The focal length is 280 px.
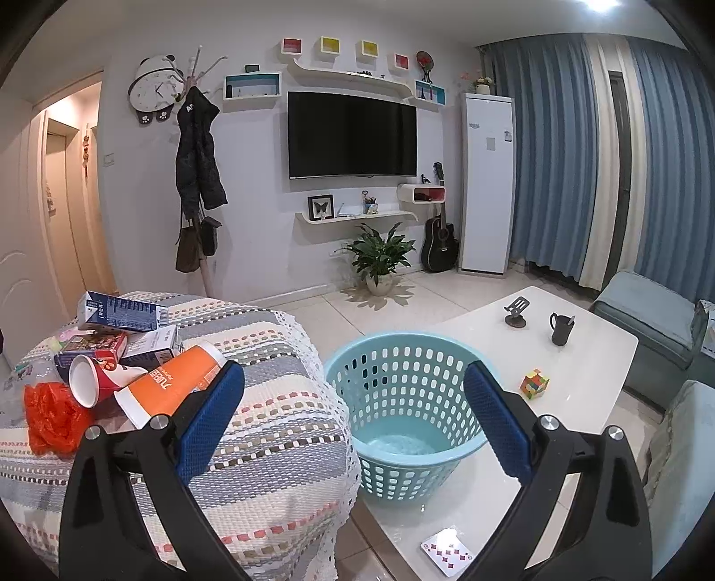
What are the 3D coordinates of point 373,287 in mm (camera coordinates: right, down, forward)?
(130, -24, 2072)

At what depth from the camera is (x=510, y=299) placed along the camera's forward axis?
112.2cm

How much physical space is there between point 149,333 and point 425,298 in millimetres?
1958

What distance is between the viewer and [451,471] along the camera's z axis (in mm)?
308

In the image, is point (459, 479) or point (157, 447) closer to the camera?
point (157, 447)

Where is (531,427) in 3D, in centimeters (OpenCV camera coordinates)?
(5.2, 4.1, 6.3)

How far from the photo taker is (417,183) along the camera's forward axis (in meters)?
2.271

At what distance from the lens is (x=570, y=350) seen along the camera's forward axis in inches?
29.06

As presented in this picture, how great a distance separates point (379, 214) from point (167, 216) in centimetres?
154.4

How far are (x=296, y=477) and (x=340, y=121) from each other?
2.024 m

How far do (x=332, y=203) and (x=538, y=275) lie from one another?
2.163 meters

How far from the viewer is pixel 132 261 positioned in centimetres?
137.4

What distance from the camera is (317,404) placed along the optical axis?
10.28 inches

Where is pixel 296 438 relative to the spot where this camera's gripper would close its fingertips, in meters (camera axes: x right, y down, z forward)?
(-0.052, 0.091, 0.080)

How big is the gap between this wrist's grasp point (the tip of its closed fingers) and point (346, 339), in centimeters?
149.0

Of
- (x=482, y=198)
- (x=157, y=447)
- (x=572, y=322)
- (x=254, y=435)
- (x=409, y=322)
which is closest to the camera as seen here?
(x=157, y=447)

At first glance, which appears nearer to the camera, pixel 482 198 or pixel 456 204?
pixel 482 198

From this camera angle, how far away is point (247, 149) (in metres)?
1.532

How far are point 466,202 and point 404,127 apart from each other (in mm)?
872

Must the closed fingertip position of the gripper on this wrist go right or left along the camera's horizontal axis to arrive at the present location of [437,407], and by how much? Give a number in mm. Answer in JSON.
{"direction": "right", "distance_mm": 156}

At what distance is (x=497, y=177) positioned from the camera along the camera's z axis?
2.070 metres

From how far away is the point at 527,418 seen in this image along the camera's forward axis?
0.066m

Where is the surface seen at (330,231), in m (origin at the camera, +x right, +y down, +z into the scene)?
(-0.192, -0.444, 2.033)

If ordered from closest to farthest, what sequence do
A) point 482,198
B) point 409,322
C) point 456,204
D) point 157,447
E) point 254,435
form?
point 157,447
point 254,435
point 409,322
point 482,198
point 456,204

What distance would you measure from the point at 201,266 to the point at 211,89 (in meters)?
1.174

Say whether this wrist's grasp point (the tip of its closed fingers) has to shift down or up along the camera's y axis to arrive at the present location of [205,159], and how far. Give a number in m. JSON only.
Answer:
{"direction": "up", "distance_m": 0.677}

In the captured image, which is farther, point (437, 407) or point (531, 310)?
point (531, 310)
